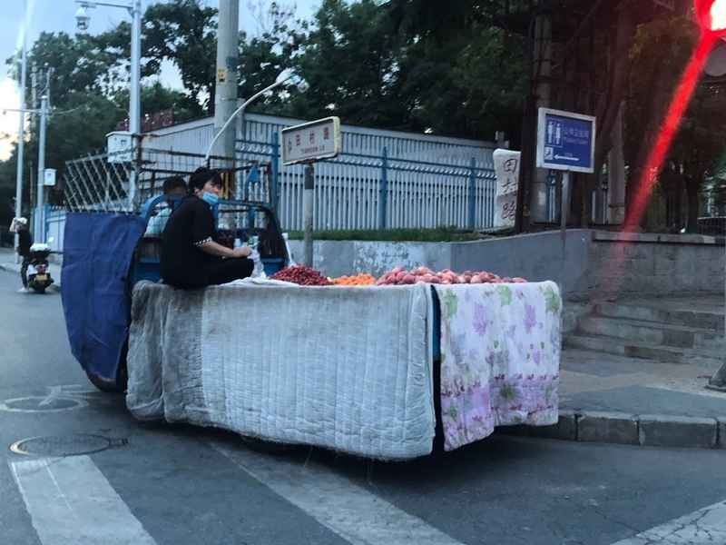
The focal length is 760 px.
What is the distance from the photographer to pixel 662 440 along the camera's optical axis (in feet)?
19.2

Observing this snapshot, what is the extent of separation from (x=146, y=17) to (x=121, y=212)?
32683 mm

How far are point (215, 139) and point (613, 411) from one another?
5421 mm

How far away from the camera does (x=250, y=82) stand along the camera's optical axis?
35500 millimetres

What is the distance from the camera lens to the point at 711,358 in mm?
8445

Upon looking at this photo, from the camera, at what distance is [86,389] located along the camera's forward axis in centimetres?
727

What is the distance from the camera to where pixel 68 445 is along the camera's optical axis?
210 inches

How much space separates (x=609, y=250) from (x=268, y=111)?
2376cm

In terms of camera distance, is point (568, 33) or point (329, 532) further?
point (568, 33)

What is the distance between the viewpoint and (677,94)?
1452cm

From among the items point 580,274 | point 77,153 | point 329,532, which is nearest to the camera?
point 329,532

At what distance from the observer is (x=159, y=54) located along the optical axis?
3781cm

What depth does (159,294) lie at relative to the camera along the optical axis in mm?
5875

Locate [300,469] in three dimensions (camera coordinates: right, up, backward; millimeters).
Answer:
(-410, -1297, -4988)

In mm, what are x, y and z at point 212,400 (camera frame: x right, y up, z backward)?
(-1098, -932, -5523)

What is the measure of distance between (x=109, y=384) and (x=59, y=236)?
24.2 m

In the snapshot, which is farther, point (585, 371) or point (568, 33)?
point (568, 33)

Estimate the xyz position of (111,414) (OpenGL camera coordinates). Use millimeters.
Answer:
(-2108, -1189, -6324)

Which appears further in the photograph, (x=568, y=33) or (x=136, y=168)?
(x=568, y=33)

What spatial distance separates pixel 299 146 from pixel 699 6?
3879 millimetres

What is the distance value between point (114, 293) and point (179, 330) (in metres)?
0.94

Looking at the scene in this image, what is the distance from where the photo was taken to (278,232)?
7633mm

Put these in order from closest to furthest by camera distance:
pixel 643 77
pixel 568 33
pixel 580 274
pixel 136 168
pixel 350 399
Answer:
pixel 350 399, pixel 136 168, pixel 580 274, pixel 568 33, pixel 643 77
